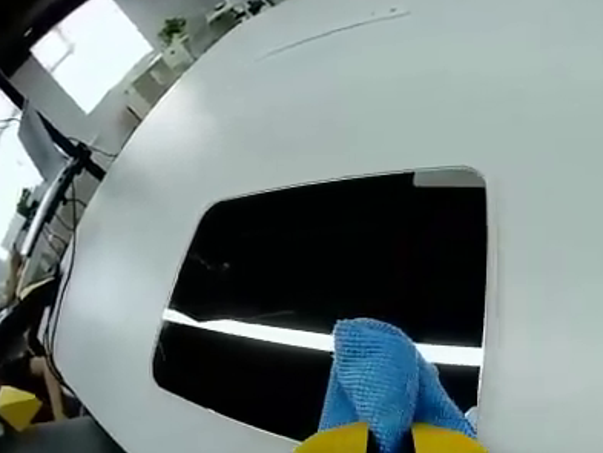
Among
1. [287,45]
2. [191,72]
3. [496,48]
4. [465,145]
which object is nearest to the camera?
[465,145]

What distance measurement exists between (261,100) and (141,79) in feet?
16.32

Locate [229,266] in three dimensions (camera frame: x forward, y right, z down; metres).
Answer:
(0.227, -0.052, 0.027)

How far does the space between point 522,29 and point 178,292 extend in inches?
17.26

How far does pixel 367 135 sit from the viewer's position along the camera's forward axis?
0.798 ft

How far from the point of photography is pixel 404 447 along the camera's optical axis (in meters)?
0.08

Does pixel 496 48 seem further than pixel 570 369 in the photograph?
Yes

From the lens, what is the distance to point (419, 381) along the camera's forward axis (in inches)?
3.71

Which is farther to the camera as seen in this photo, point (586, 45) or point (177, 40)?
point (177, 40)

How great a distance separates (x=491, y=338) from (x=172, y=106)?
2.604 feet

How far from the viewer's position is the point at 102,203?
0.60 metres

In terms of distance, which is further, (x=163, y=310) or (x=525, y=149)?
(x=163, y=310)

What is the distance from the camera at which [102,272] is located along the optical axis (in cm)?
39.4

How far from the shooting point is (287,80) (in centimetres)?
40.2

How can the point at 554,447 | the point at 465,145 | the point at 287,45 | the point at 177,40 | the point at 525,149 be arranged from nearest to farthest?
the point at 554,447 → the point at 525,149 → the point at 465,145 → the point at 287,45 → the point at 177,40

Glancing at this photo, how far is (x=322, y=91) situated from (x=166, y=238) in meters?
0.22

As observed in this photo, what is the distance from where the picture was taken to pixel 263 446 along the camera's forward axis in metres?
0.14

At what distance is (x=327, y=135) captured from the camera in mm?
271

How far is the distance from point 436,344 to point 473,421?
3.8 centimetres

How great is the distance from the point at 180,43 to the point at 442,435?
4.39 meters

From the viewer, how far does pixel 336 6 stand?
59.6 cm

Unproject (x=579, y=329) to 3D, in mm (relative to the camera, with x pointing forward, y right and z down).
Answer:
(97, 120, 41)

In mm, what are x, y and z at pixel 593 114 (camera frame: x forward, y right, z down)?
(151, 198, -95)
